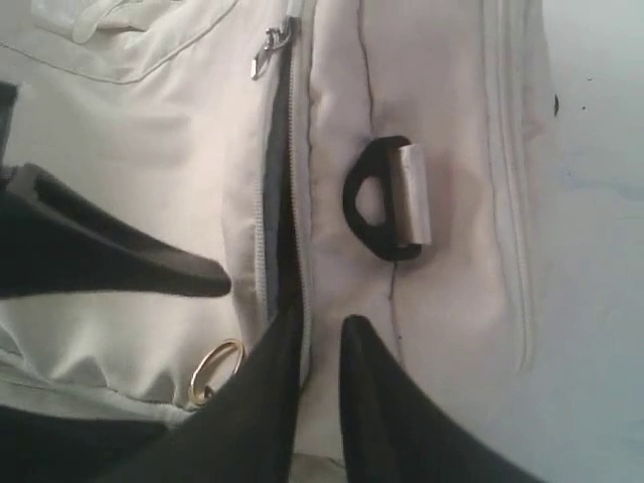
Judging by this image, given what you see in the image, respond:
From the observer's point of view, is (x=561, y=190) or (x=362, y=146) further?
(x=561, y=190)

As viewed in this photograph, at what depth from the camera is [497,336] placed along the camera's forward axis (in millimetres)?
180

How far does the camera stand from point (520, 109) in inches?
7.56

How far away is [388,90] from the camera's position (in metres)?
0.203

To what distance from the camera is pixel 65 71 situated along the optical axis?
14.29 inches

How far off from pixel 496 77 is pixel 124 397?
212 millimetres

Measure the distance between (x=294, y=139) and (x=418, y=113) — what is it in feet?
0.168

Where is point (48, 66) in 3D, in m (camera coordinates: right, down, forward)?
(-0.198, -0.113, 0.365)

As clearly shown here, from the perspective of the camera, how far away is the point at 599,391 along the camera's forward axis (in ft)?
0.963

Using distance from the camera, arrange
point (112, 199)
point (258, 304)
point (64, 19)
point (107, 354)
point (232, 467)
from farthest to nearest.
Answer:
point (64, 19) > point (112, 199) > point (107, 354) > point (258, 304) > point (232, 467)

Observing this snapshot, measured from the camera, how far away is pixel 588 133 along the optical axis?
0.342 m

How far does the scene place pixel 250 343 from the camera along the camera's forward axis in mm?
188

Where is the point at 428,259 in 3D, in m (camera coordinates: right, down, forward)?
(0.043, 0.015, 0.201)

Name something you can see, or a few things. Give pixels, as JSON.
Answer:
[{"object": "black strap ring", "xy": [368, 201]}]

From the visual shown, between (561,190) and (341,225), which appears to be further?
(561,190)

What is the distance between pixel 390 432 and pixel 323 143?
0.479 feet

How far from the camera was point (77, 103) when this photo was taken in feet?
1.137

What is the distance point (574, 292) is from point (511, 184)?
0.542 feet
